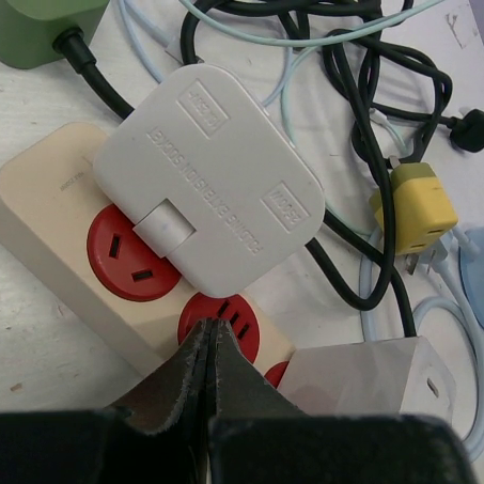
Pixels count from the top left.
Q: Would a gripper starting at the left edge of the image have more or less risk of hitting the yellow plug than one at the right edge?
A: less
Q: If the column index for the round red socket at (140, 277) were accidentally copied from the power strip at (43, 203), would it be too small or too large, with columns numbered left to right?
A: too small
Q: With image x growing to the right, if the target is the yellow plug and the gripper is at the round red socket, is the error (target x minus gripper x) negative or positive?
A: positive
